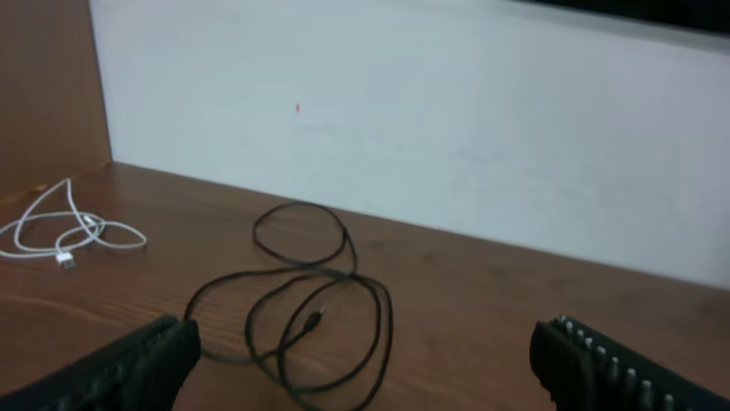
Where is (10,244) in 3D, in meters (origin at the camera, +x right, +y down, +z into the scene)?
(-0.436, 0.048, 0.449)

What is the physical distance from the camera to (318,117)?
620mm

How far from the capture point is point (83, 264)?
0.440 meters

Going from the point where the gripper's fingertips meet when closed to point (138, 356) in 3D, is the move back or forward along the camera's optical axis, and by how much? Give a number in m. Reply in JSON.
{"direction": "back", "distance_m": 0.019}

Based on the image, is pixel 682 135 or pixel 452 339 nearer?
pixel 452 339

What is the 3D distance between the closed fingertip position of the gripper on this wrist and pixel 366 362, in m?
0.313

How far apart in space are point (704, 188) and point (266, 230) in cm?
69.5

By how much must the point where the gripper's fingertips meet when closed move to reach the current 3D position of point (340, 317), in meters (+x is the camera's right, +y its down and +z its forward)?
(-0.031, 0.097, 0.338)

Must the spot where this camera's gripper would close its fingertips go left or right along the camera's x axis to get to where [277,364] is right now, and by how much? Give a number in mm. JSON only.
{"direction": "left", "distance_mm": 86}

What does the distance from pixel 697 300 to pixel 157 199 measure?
2.957ft

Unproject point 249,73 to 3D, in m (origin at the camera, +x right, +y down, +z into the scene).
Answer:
(-0.194, -0.217, 0.607)

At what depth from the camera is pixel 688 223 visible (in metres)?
0.608

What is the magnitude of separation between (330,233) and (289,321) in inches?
8.34

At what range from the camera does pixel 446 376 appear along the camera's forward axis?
0.382 meters

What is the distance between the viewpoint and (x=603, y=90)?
0.547 meters

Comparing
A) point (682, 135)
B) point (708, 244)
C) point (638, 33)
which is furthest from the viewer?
point (708, 244)

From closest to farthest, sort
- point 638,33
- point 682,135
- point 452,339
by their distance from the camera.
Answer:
point 452,339 → point 638,33 → point 682,135

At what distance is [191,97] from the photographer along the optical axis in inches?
25.06

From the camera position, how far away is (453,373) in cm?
38.7

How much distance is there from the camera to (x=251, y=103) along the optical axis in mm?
626

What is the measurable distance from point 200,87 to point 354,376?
1.732 ft

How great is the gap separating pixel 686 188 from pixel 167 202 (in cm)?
83.6

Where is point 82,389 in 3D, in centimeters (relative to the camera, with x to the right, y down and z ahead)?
(-4.8, 3.1, 6.2)

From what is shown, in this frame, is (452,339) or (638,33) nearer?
(452,339)

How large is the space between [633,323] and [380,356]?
1.263 feet

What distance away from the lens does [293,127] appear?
633mm
